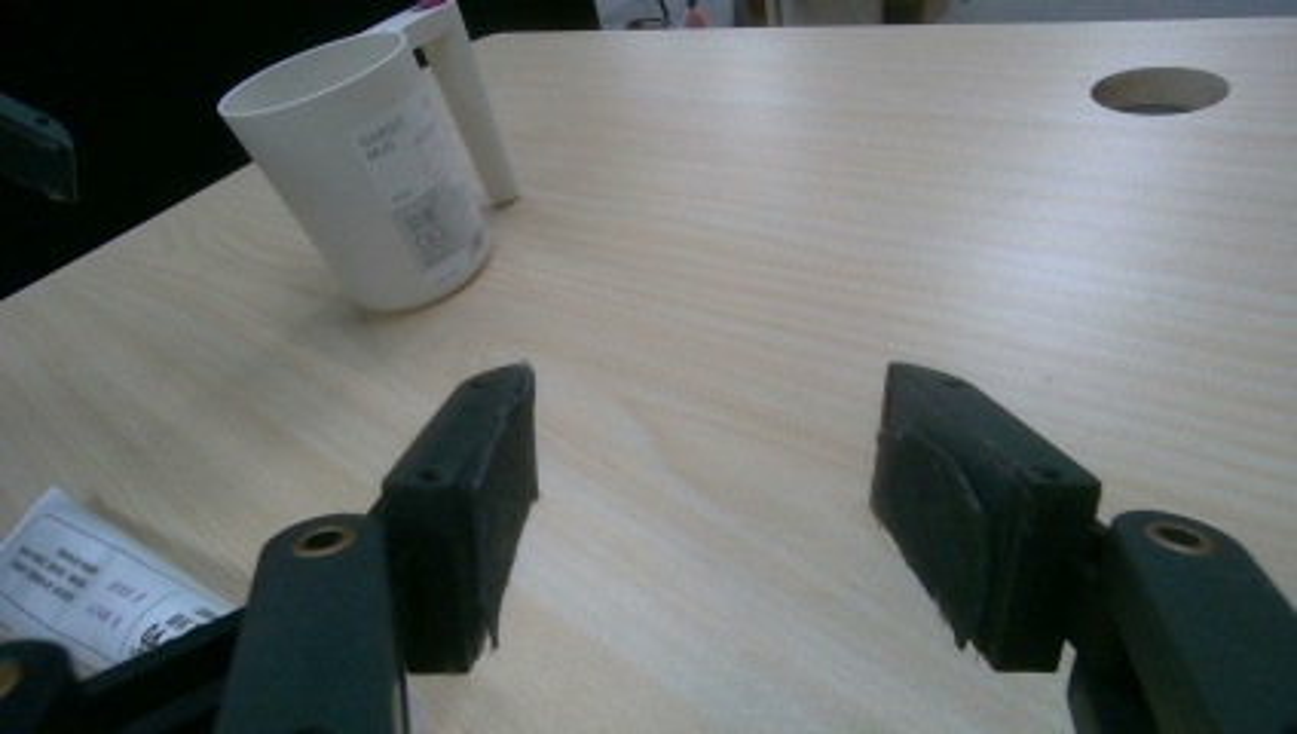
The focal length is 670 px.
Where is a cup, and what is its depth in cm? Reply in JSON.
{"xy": [334, 114], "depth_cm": 23.3}
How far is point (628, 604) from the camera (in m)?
0.169
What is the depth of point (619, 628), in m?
0.165
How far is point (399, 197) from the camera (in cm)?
25.9
